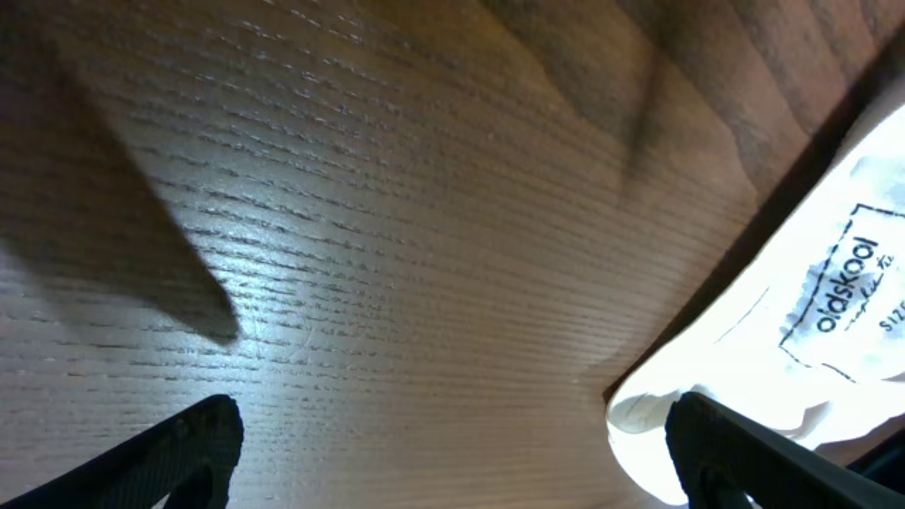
Test item: indicate whether the white fabric located at (789, 352) is located left or right of the gripper. Tell me briefly.
Right, I think.
Range to the white fabric located at (789, 352)? Tell me briefly.
It's roughly 16 cm from the lens.
